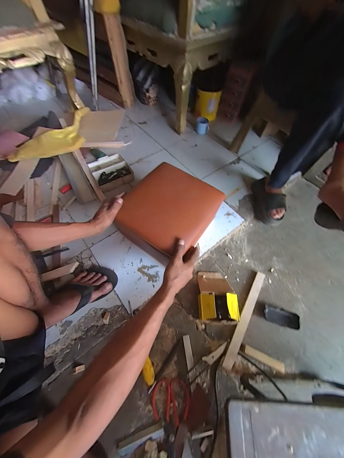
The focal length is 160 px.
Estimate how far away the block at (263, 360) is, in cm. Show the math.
Endpoints: (241, 347), (285, 369)
True size: about 14.6 cm
Size in pixels = sqrt((285 - 241)^2 + (369 - 347)^2) = 49 px
Distance = focal length * true size / size in pixels = 160 * 14.6 / 49 = 47.7 cm
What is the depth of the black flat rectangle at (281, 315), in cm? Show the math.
Endpoints: (263, 312), (299, 322)
True size: about 12.5 cm
Size in pixels = sqrt((299 - 263)^2 + (322 - 312)^2) = 37 px
Distance = focal length * true size / size in pixels = 160 * 12.5 / 37 = 54.1 cm
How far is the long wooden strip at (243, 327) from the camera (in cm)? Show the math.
Endpoints: (260, 272), (226, 370)
True size: about 34.4 cm
Size in pixels = sqrt((260 - 226)^2 + (370 - 272)^2) = 104 px
Distance = focal length * true size / size in pixels = 160 * 34.4 / 104 = 52.9 cm
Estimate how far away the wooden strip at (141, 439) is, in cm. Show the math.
Endpoints: (117, 450), (163, 428)
True size: about 12.7 cm
Size in pixels = sqrt((163 - 117)^2 + (450 - 428)^2) = 51 px
Distance = focal length * true size / size in pixels = 160 * 12.7 / 51 = 39.8 cm
